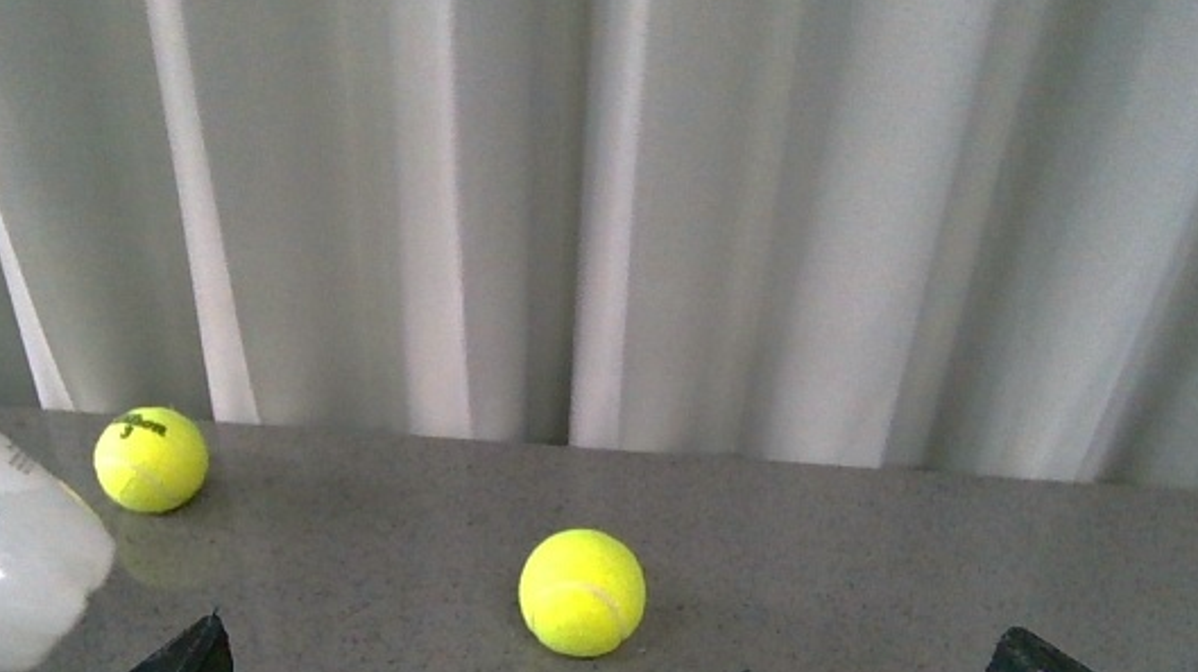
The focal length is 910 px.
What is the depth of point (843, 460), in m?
0.672
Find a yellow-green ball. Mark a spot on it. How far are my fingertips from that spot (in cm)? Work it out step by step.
Where the fingertips would meet: pixel (590, 648), depth ≈ 10.0 cm
Yellow-green ball: pixel (148, 458), depth ≈ 55.6 cm
Forward = object depth - fingertip depth = 55.6 - 10.0 = 45.6 cm
Right of the fingertips ≈ -23.7 cm
Down from the fingertips ≈ -1.5 cm
Straight-line distance = √(forward² + right² + down²) = √(45.6² + (-23.7)² + (-1.5)²) = 51.4 cm
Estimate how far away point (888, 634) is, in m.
0.506
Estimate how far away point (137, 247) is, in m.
0.654
